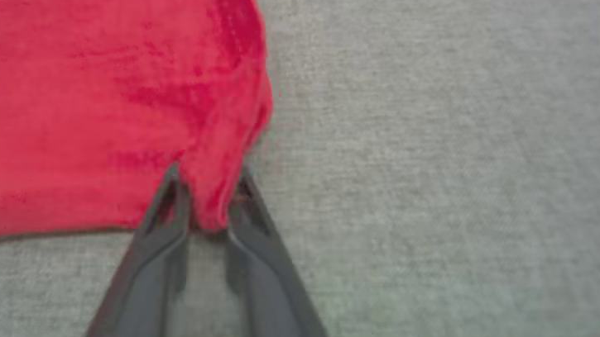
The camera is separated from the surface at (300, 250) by 4 inches.
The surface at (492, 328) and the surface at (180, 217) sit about 3 inches from each other.
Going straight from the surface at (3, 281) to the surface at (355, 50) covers 5 inches.
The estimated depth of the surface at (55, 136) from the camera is 4 inches.
